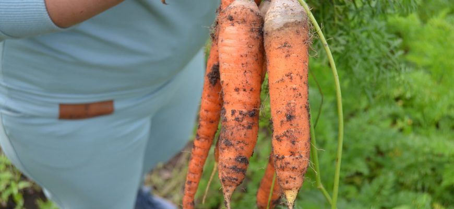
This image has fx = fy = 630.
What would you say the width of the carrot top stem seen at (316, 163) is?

0.4 centimetres

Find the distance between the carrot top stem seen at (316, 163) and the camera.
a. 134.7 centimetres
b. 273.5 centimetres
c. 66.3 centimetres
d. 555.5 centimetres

c

